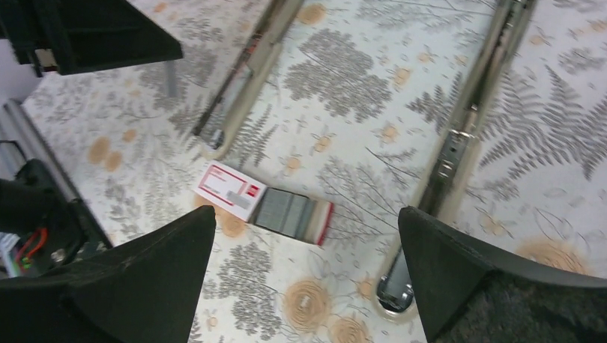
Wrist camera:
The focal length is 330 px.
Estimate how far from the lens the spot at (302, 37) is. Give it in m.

0.365 meters

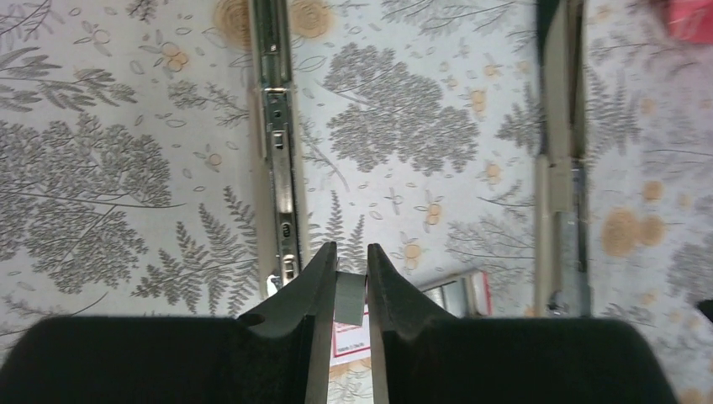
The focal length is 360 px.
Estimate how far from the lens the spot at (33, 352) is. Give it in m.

0.032 meters

